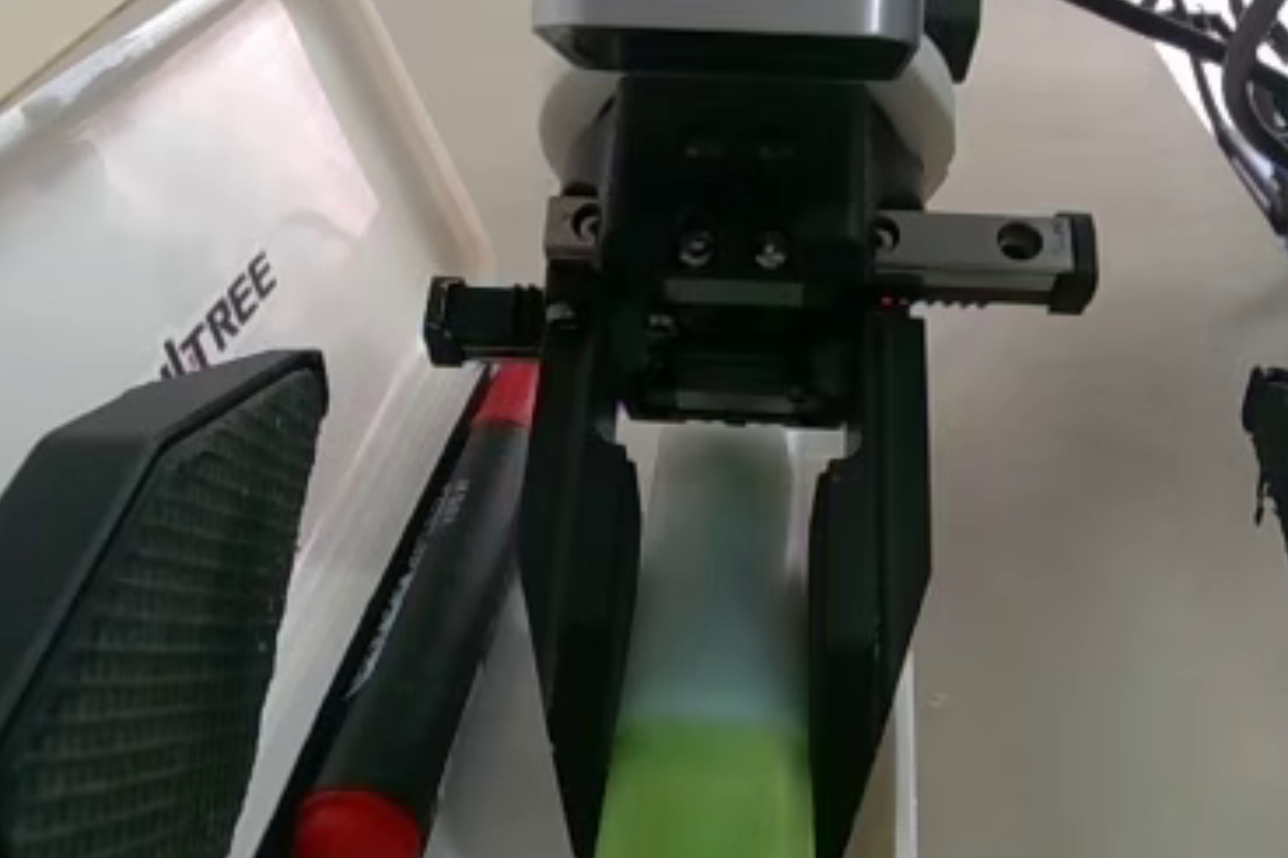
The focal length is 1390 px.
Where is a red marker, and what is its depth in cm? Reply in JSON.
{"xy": [372, 796], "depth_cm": 19.7}
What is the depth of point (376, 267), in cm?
28.4
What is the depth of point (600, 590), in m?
0.18
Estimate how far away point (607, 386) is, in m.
0.19
